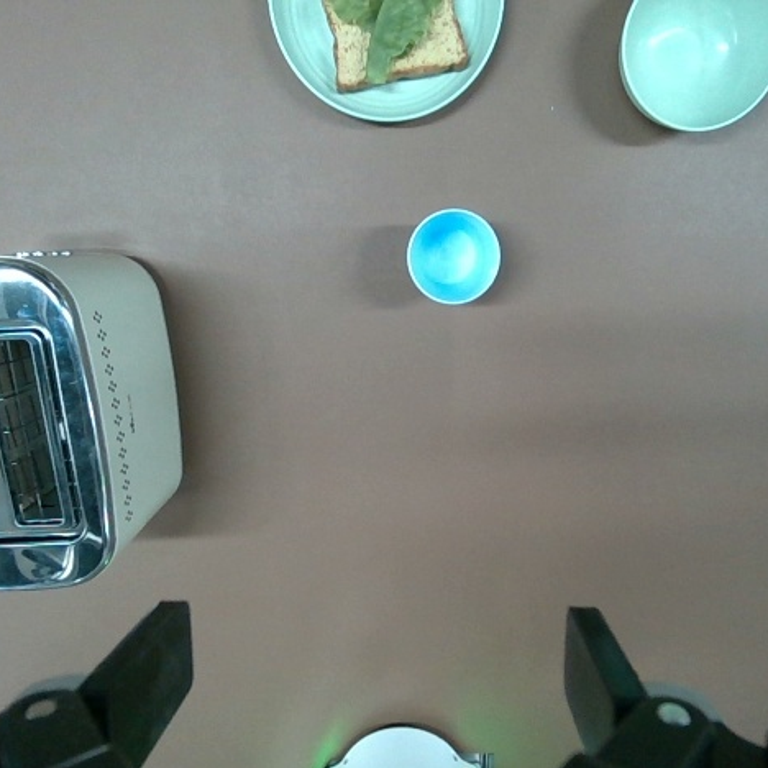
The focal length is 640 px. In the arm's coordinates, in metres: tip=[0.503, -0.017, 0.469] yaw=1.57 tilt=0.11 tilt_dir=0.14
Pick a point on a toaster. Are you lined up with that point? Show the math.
Toaster: at (51, 337)
Spot straight below the gripper: (402, 368)
Offset right in the picture ≈ -0.241 m
Offset up in the picture ≈ 0.055 m
Picture right, in the arm's axes = (cos(yaw), sin(yaw)) = (cos(1.57), sin(1.57)) = (0.001, 1.000)
Picture up, in the arm's axes = (-sin(yaw), cos(yaw)) = (-1.000, 0.001)
Move = offset right × picture right + offset up × picture up = -0.241 × (0.001, 1.000) + 0.055 × (-1.000, 0.001) = (-0.055, -0.241) m
New position = tip + move = (0.503, -0.017) + (-0.055, -0.241) = (0.448, -0.258) m
Distance to move = √((-0.055)² + (-0.241)²) = 0.247 m
Lined up (within 0.02 m)? 0.247 ≥ 0.02, so no
